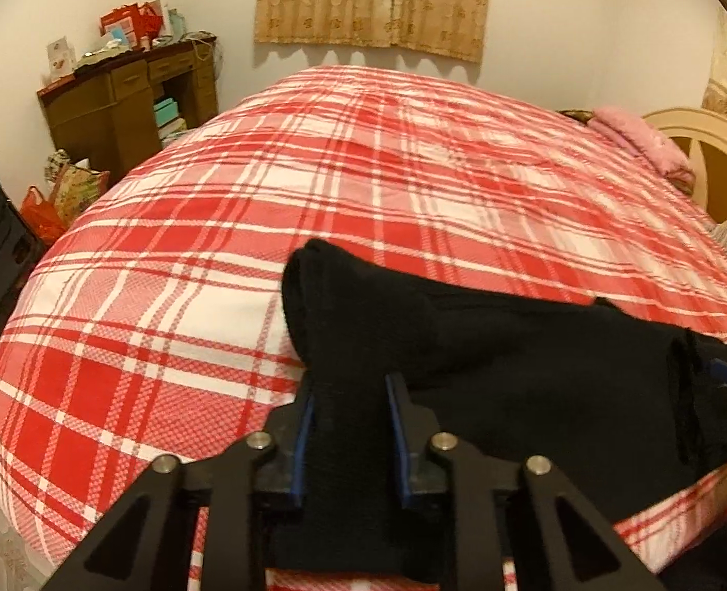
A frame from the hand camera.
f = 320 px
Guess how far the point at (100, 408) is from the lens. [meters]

0.108 m.

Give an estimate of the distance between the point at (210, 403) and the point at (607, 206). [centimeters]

59.4 cm.

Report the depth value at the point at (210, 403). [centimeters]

12.6 cm.

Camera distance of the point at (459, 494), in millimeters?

56 mm.

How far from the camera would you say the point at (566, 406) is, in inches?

5.5 in.

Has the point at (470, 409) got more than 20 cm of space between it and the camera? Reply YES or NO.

NO.

